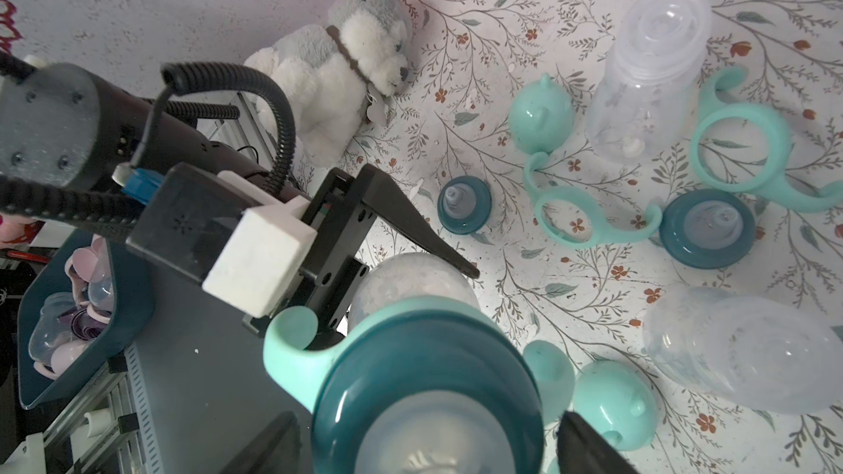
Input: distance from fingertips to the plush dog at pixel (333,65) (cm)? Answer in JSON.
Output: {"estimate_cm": 41.1}
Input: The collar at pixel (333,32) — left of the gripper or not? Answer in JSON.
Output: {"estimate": true}
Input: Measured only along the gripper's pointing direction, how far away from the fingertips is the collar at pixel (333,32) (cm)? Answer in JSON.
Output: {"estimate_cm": 40.3}
